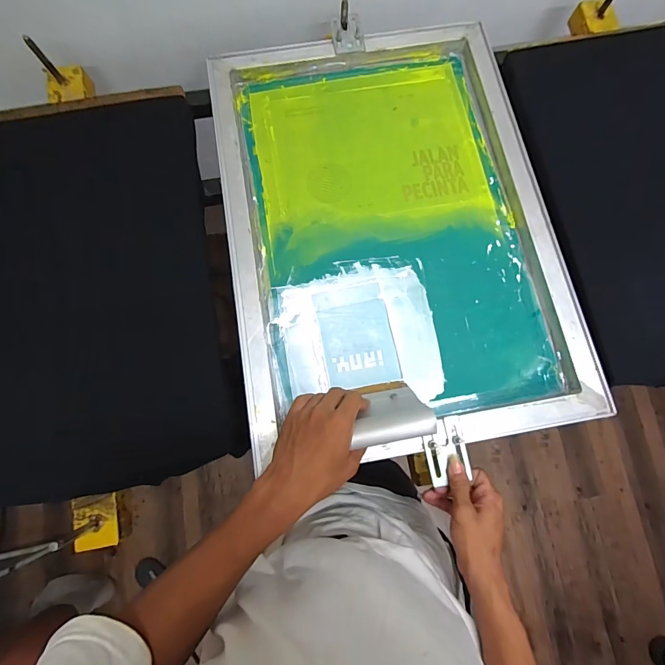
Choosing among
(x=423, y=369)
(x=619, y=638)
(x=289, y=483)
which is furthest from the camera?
(x=619, y=638)

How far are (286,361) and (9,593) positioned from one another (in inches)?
58.22

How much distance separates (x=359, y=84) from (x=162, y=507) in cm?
142.5

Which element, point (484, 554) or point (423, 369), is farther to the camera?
point (423, 369)

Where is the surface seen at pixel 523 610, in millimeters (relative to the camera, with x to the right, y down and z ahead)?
(658, 956, 1217)

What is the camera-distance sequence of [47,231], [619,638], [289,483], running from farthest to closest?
[619,638], [47,231], [289,483]

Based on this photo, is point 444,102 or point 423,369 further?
point 444,102

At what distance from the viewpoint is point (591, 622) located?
1218mm

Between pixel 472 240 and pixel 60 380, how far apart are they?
2.361ft

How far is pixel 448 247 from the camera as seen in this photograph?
0.536 meters

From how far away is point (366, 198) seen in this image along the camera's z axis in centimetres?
55.7

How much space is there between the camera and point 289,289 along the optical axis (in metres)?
0.525

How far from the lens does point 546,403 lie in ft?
1.512

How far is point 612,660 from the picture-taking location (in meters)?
1.192

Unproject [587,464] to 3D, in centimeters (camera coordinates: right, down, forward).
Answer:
(94.1, 48.9, 130.4)

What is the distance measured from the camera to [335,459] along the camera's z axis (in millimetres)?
338

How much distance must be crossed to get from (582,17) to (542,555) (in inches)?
59.96

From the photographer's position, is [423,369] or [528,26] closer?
[423,369]

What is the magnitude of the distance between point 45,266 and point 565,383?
2.790 ft

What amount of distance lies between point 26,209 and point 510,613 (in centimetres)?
90.8

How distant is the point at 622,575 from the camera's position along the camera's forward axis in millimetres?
1262

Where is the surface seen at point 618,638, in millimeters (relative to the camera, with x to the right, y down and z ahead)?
(988, 1057, 1216)

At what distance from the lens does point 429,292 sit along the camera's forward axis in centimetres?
52.4
